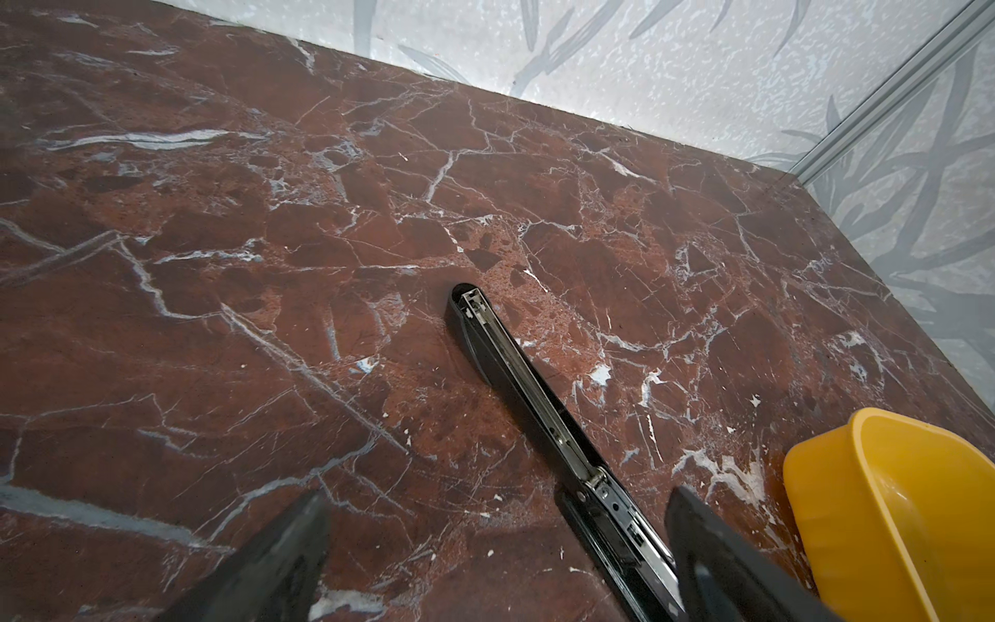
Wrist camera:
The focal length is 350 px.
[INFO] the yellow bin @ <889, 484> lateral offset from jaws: 13 inches to the right
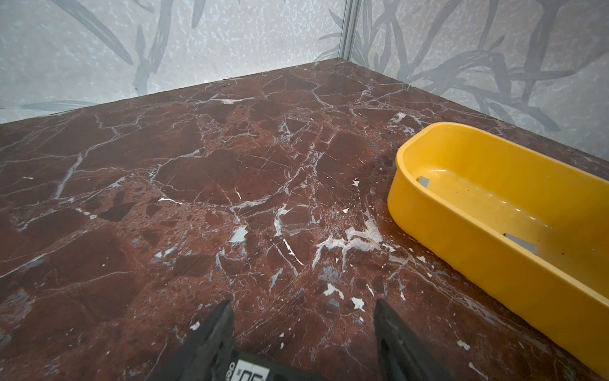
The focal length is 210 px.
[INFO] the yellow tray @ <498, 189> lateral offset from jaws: 10 inches to the right
